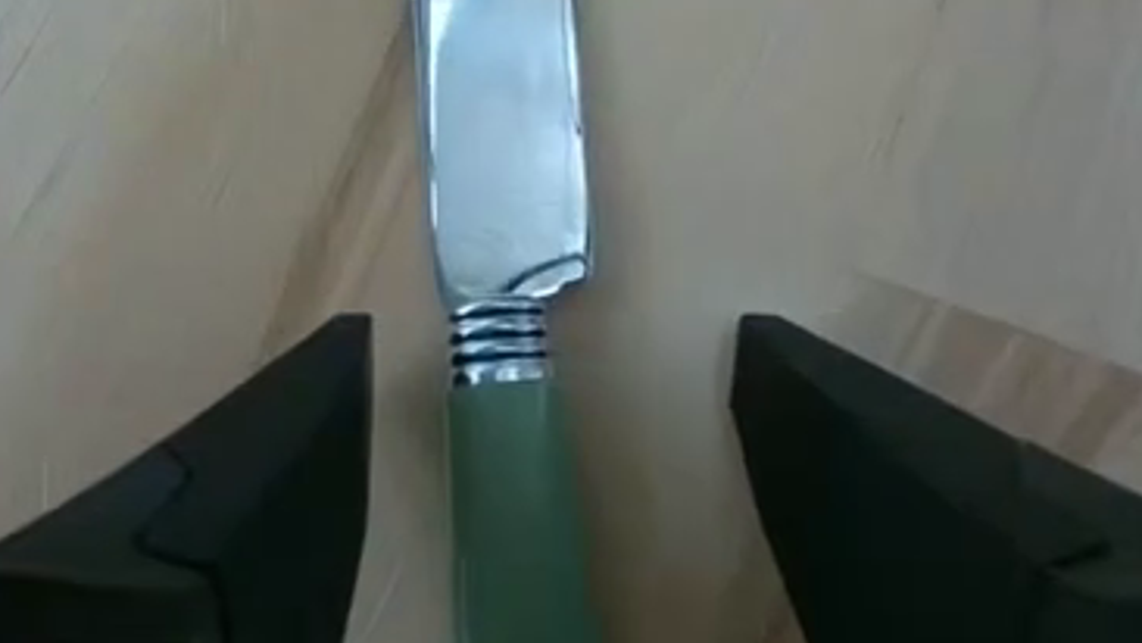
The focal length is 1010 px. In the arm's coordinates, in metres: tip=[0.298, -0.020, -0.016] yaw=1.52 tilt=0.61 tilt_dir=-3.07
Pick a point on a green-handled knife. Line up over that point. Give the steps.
Green-handled knife: at (507, 360)
Spot straight below the gripper: (560, 357)
Error right in the image: about -0.005 m
Error up in the image: about -0.001 m
Image right, in the arm's axes = (cos(yaw), sin(yaw)) = (cos(1.52), sin(1.52)) = (0.051, 0.999)
Image up, in the arm's axes = (-sin(yaw), cos(yaw)) = (-0.999, 0.051)
Move = error right * image right + error up * image up = -0.005 * (0.051, 0.999) + (-0.001) * (-0.999, 0.051) = (0.001, -0.005) m
Target = tip + move = (0.298, -0.020) + (0.001, -0.005) = (0.299, -0.025) m
Distance to move = sqrt(0.001^2 + (-0.005)^2) = 0.005 m
Lined up before moving (within 0.02 m)? 0.005 < 0.02, so yes
